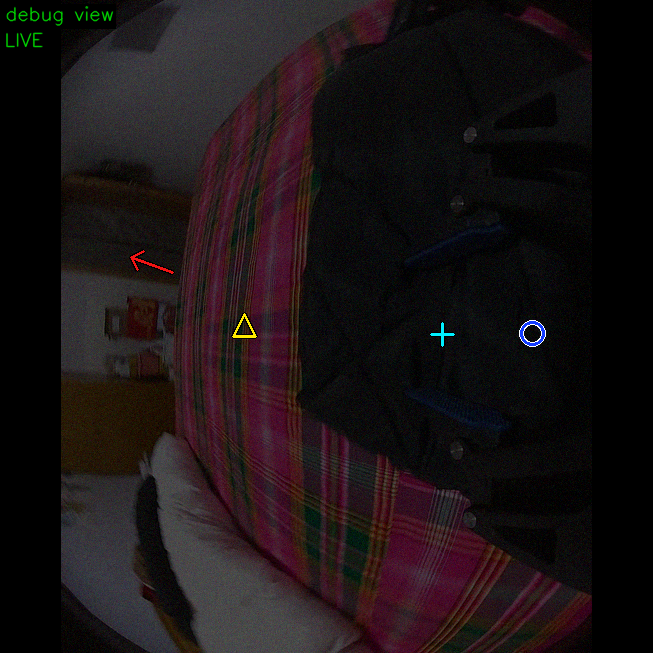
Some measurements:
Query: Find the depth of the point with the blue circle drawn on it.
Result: about 78mm
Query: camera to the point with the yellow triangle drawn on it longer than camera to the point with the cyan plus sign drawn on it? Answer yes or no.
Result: yes
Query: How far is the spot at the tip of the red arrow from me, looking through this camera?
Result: about 1913mm
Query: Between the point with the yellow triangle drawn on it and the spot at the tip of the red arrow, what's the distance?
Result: about 2695mm
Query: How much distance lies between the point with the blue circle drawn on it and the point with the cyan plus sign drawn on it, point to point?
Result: about 44mm
